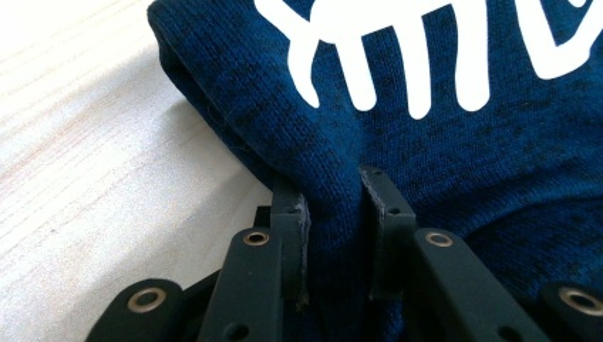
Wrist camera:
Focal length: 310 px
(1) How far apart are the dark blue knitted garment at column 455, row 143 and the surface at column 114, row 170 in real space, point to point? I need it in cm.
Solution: 11.4 centimeters.
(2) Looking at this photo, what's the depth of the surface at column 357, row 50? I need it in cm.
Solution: 9.4 centimeters.
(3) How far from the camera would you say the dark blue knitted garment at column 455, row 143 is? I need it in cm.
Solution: 10.2 centimeters.
